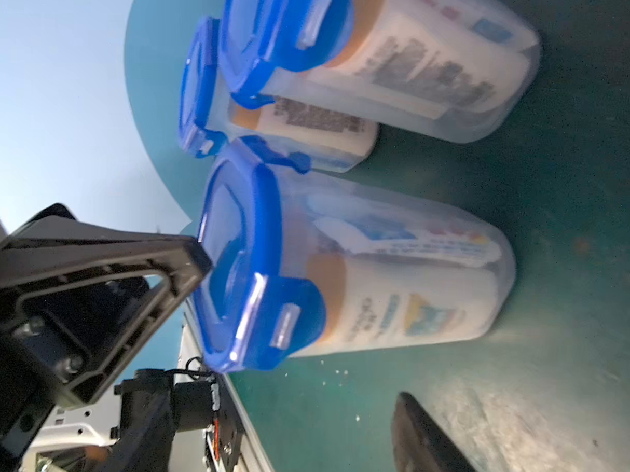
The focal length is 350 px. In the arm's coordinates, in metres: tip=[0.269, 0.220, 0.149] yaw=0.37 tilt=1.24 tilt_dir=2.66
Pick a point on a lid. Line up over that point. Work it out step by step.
Lid: pixel (261, 311)
Spot straight below the gripper: (560, 395)
Gap right in the picture ≈ -0.013 m
Gap up in the picture ≈ 0.028 m
Picture right, in the arm's axes = (cos(yaw), sin(yaw)) = (cos(0.37), sin(0.37)) = (0.932, 0.362)
Picture up, in the arm's axes = (-sin(yaw), cos(yaw)) = (-0.362, 0.932)
Move = gap right × picture right + gap up × picture up = -0.013 × (0.932, 0.362) + 0.028 × (-0.362, 0.932) = (-0.022, 0.021) m
New position = tip + move = (0.269, 0.220) + (-0.022, 0.021) = (0.247, 0.241) m
Distance to move = √((-0.022)² + 0.021²) = 0.030 m
Lined up already (within 0.02 m)? 0.030 ≥ 0.02, so no
